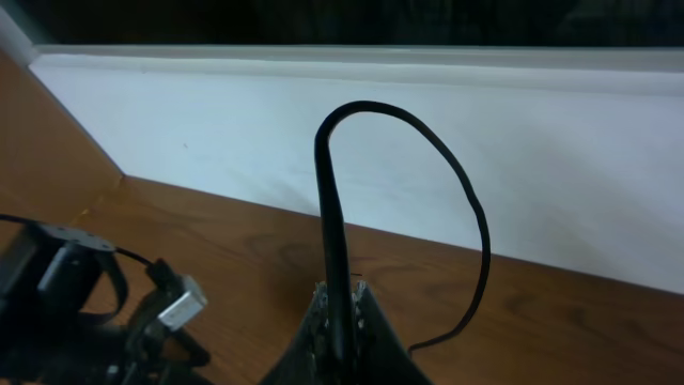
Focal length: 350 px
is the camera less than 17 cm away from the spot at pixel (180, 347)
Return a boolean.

False

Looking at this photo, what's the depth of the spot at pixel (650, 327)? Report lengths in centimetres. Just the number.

52.2

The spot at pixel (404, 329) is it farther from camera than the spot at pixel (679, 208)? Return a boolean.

True

